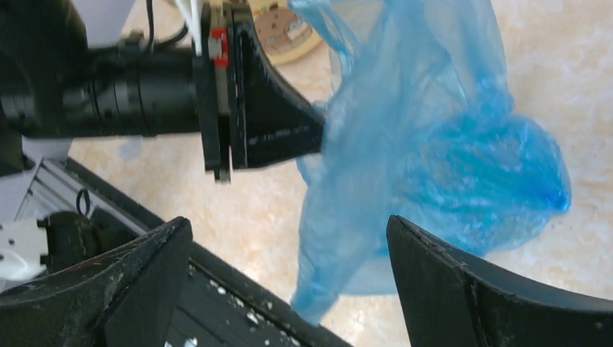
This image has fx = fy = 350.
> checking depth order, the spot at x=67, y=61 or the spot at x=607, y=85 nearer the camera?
the spot at x=67, y=61
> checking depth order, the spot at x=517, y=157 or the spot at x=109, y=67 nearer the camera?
the spot at x=109, y=67
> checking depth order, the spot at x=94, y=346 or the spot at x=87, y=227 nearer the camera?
the spot at x=94, y=346
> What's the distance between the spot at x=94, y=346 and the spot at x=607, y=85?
47.0 cm
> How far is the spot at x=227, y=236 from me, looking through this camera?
49.9 cm
